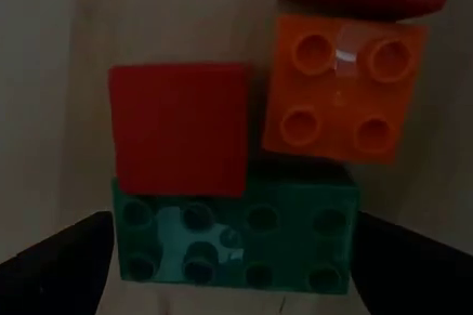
If an outpainting tool extended the scene outward past the orange block at column 345, row 62, away from the long green plastic brick at column 264, row 240, which border would grow, right or left?
1: right
2: left
1: right
To drag the long green plastic brick at column 264, row 240 away from the red block at column 178, row 101, should I pull it rightward in the picture?
1: yes
2: no
1: yes
The gripper is over the red block at column 178, row 101 and must go to the orange block at column 345, row 62. Which way across the image should it move, right or left?
1: right
2: left
1: right
Tearing strips off a print of this image starting at its bottom, which of the long green plastic brick at column 264, row 240 or the red block at column 178, row 101 is torn away first?
1: the long green plastic brick
2: the red block
1: the long green plastic brick
